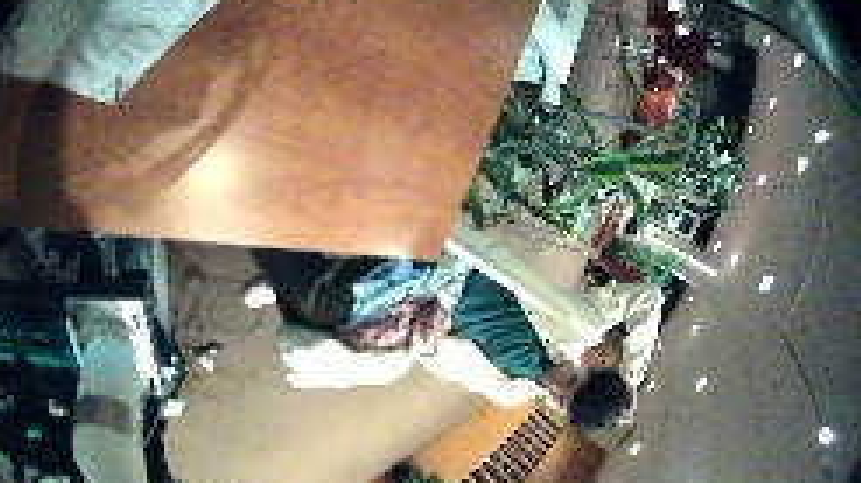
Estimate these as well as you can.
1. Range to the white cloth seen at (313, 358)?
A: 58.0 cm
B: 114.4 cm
A: 58.0 cm
